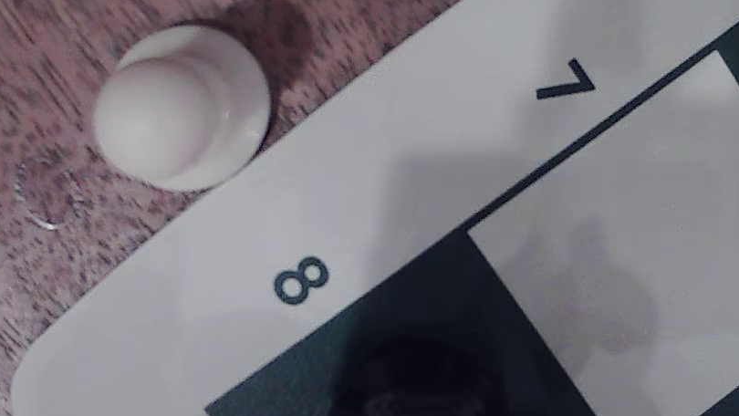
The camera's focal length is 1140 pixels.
**Question:** Tell me the distance from the camera to the spot at pixel <598, 367>. Give it in centimetres. Roughly is fine. Answer in a sentence.
**Answer:** Its depth is about 13 cm.

**Question:** Along the viewing direction, how far away is the spot at pixel <664, 186>, in centimetres? Roughly is fine. Tell me briefly.
**Answer:** Close to 13 cm.

**Question:** Range to the spot at pixel <476, 150>, in centimetres? Roughly is fine. Tell me briefly.
**Answer:** Maybe 13 cm.

